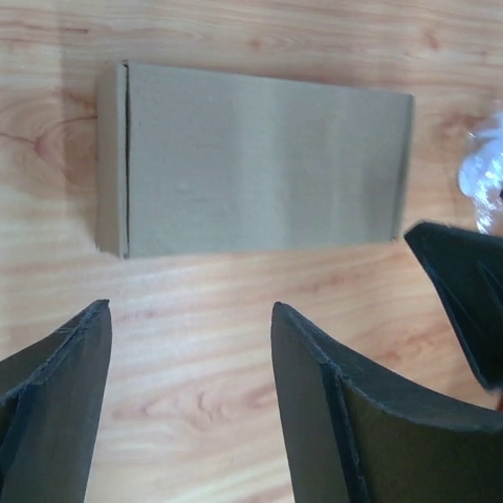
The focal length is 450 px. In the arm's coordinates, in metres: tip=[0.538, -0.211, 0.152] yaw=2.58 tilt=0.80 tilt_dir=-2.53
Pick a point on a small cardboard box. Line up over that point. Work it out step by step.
Small cardboard box: at (253, 162)
Where the gripper would land: (129, 264)
Offset right in the picture ~ 0.065 m
Offset up in the picture ~ 0.050 m
Picture right, in the arm's axes = (cos(yaw), sin(yaw)) = (cos(2.58), sin(2.58)) = (-0.846, 0.533)
Picture up, in the arm's axes = (-sin(yaw), cos(yaw)) = (-0.533, -0.846)
Move = offset right * picture right + offset up * picture up = 0.065 * (-0.846, 0.533) + 0.050 * (-0.533, -0.846) = (-0.082, -0.008) m
Goal = tip + move = (0.538, -0.211) + (-0.082, -0.008) = (0.456, -0.219) m
Distance to move = sqrt((-0.082)**2 + (-0.008)**2) = 0.082 m
Lined up before the move (within 0.02 m)? 0.082 >= 0.02, so no
